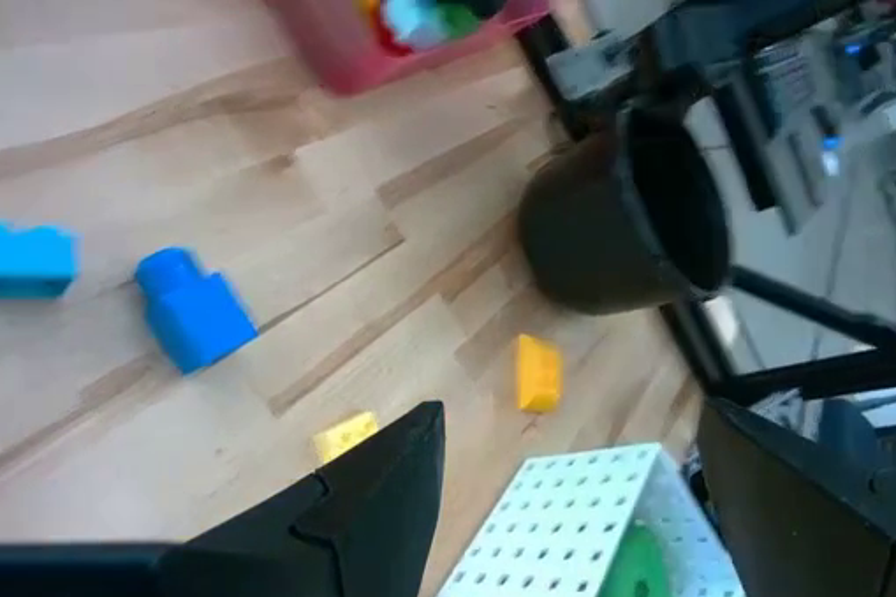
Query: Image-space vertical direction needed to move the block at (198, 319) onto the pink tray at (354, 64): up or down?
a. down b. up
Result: b
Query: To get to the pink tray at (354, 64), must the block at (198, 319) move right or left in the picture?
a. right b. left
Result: a
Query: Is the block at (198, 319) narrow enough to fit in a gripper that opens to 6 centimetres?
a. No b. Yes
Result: b
